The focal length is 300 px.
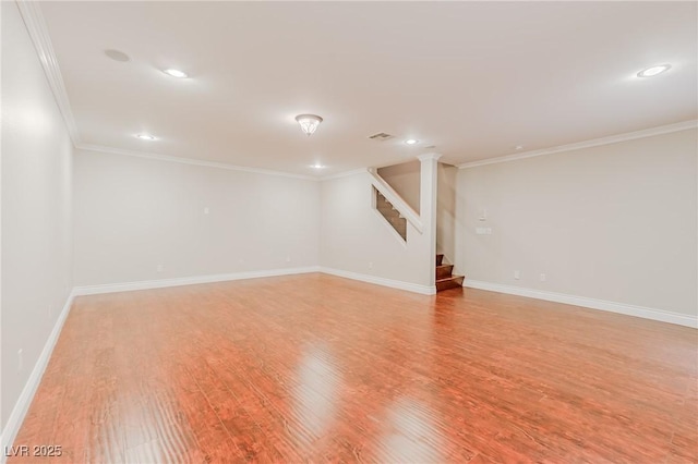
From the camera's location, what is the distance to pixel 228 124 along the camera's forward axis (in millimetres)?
3980

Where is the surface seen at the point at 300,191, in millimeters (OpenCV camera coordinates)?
(-1245, -1049, 7824)

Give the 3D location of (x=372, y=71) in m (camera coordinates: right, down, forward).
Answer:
(0.20, -1.37, 2.59)

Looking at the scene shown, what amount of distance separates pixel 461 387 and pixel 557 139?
410 cm

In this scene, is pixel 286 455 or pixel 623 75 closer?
pixel 286 455

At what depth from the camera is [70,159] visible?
443 cm

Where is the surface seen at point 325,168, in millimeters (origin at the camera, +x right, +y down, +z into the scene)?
(-526, -1430, 6836)

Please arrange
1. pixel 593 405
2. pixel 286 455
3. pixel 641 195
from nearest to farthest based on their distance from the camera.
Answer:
1. pixel 286 455
2. pixel 593 405
3. pixel 641 195

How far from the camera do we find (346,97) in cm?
311

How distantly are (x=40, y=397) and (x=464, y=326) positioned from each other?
12.8 ft

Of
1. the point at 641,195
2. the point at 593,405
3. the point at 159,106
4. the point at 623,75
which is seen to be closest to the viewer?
the point at 593,405

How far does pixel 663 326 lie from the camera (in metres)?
3.85

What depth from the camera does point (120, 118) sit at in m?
3.80

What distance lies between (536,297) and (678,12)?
4.37 m

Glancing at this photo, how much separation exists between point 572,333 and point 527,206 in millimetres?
2569

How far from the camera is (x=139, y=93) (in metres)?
3.07

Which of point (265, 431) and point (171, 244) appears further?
point (171, 244)

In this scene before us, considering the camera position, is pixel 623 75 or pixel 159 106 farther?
pixel 159 106

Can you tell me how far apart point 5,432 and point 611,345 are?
190 inches

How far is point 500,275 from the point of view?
5781mm

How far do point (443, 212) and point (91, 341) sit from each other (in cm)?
608

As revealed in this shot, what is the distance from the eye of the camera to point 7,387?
1.65 m

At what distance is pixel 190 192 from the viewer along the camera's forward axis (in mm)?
6164
